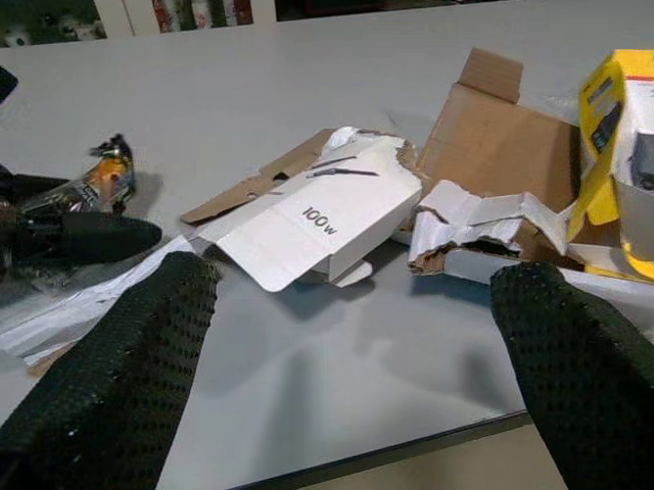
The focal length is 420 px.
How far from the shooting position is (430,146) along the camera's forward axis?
29.6cm

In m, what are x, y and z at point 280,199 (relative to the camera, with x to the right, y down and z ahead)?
(-0.024, -0.020, 0.204)

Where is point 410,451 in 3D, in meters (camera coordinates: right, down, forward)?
(0.032, 0.083, 0.162)

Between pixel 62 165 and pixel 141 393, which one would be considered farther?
pixel 62 165

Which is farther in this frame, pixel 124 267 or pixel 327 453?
pixel 124 267

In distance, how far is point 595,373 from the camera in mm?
68

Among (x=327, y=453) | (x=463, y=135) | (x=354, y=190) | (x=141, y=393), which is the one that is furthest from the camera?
(x=463, y=135)

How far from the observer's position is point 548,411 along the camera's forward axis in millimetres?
80

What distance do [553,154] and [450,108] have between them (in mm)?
79

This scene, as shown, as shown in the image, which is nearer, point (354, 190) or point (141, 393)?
point (141, 393)

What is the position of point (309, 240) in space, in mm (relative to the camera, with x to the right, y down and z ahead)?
(-9, 0, 181)

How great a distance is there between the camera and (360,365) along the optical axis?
0.185 metres

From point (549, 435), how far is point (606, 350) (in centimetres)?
2.5

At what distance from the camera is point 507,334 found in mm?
94

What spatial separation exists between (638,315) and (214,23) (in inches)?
43.61

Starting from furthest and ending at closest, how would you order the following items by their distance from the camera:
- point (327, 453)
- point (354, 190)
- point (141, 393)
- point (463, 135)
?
point (463, 135)
point (354, 190)
point (327, 453)
point (141, 393)

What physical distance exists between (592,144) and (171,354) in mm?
265

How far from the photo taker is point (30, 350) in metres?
0.194

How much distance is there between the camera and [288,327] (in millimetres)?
203

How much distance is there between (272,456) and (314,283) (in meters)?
0.090

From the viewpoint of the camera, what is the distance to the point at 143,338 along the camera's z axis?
0.065 meters

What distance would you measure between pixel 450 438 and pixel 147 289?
13.8 centimetres

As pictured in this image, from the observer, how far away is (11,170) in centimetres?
32.7
